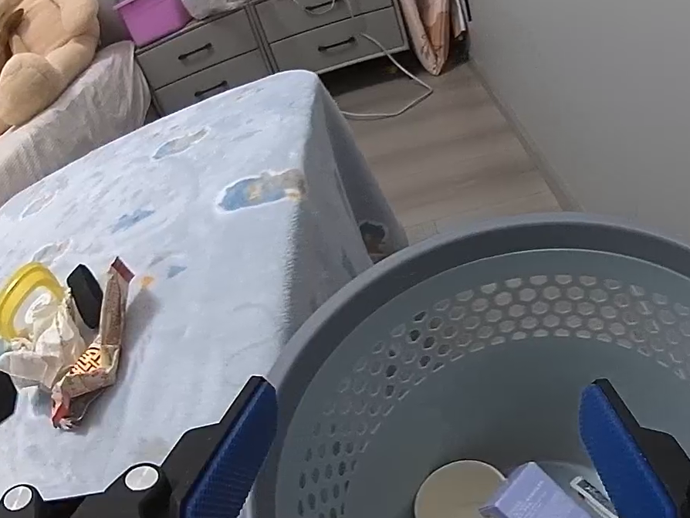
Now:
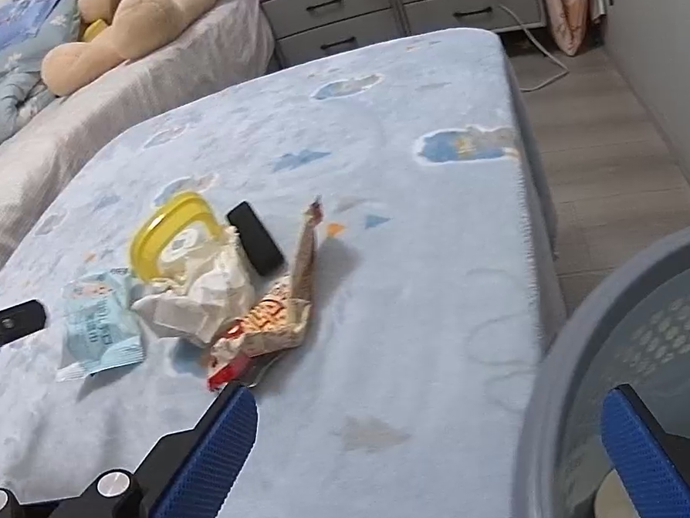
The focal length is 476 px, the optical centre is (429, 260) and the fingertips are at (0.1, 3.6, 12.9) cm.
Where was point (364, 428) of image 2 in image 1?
[150, 446]
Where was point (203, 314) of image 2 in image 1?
[44, 364]
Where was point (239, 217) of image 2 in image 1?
[76, 279]
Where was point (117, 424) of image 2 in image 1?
out of view
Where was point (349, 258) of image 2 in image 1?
[152, 306]
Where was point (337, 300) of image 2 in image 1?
[141, 343]
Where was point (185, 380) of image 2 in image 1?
[41, 421]
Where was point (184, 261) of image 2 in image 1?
[32, 321]
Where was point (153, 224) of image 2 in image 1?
[6, 292]
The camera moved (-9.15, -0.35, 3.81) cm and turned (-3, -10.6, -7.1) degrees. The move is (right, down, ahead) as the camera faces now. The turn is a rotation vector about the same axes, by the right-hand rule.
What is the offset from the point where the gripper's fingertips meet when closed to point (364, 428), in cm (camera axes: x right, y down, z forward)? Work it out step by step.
In image 1: (150, 446)
Lens distortion: too large to triangulate
Depth ≈ 20.4 cm
Right of the camera ≈ -2.9 cm
Down from the camera ≈ 7.6 cm
Offset = (right, down, depth) - fingertips = (-2.9, 7.6, 20.4) - (0.1, 3.6, 12.9) = (-3.0, 4.0, 7.5) cm
Between the fingers? no
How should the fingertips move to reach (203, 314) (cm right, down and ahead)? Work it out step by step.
In image 1: (44, 364)
Lens distortion: too large to triangulate
Depth ≈ 24.6 cm
Right of the camera ≈ -12.8 cm
Down from the camera ≈ 3.0 cm
Offset = (right, down, depth) - fingertips = (-12.8, 3.0, 24.6) - (0.1, 3.6, 12.9) = (-12.9, -0.6, 11.7) cm
Between the fingers? no
